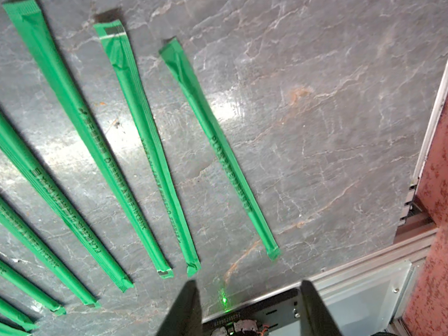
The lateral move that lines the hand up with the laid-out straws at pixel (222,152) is 1 in to the left.
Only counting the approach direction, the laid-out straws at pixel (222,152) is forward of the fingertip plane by 5 in.
